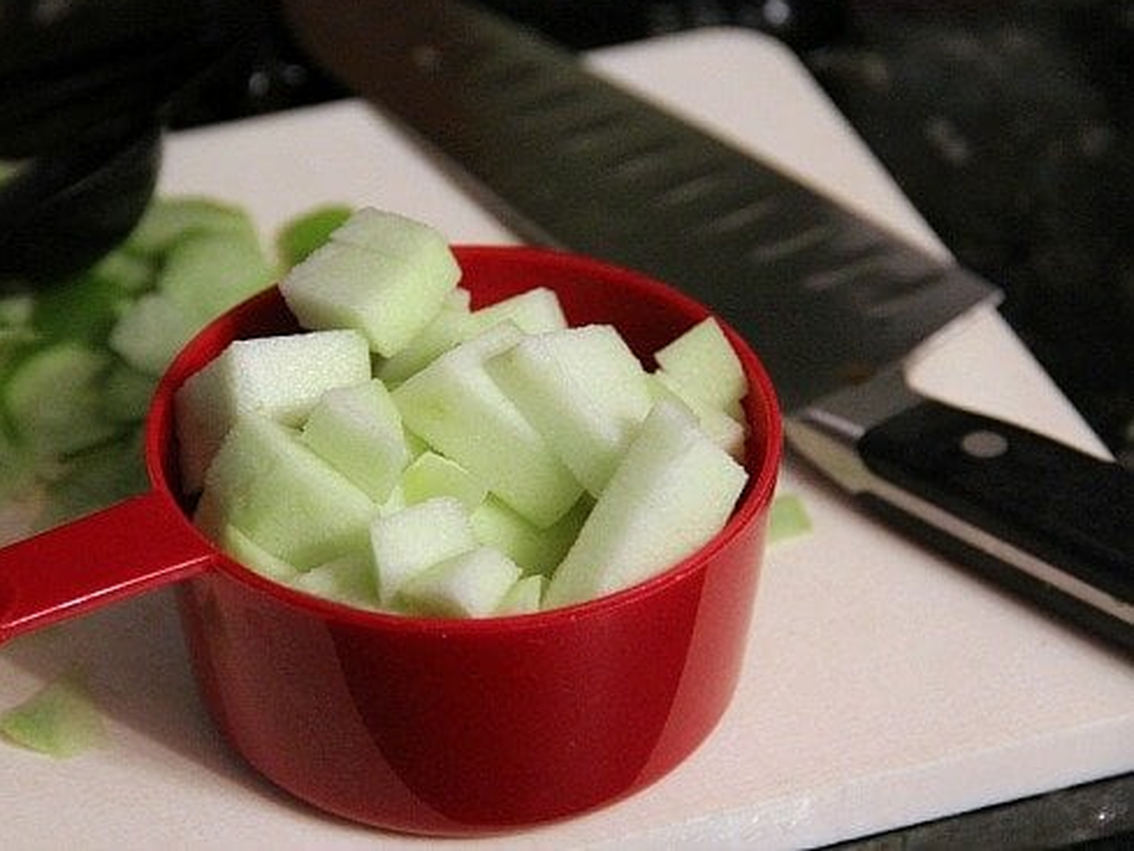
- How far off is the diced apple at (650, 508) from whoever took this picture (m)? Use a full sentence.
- Along the camera's viewing axis, the diced apple at (650, 508) is 0.328 m out.
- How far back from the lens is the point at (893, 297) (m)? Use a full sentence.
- The camera is separated from the point at (893, 297) by 0.433 m.
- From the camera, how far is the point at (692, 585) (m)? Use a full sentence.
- The point at (692, 585) has a depth from the camera of 0.330 m.
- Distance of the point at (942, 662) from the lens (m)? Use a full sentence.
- The image puts the point at (942, 662) at a depth of 0.371 m.
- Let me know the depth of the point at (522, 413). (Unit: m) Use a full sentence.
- The distance between the lens and the point at (522, 413) is 0.345 m.
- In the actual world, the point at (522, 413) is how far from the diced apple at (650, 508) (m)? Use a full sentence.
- distance from the point at (522, 413) to the diced apple at (650, 508) is roughly 0.026 m
